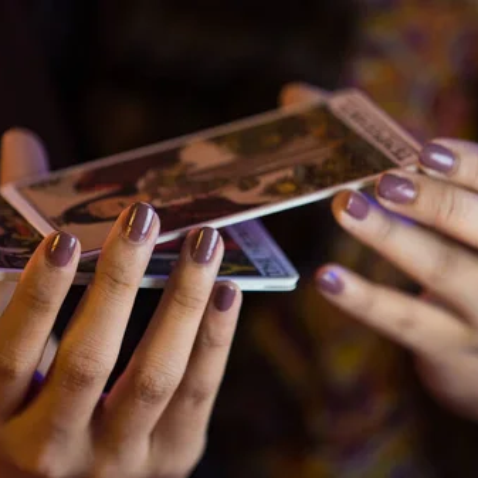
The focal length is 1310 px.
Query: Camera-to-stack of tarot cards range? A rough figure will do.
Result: 38 cm.
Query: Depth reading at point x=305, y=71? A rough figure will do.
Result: 50 cm.
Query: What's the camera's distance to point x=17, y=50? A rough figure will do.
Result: 48 cm.
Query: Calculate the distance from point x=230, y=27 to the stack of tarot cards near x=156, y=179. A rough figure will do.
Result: 13 cm.
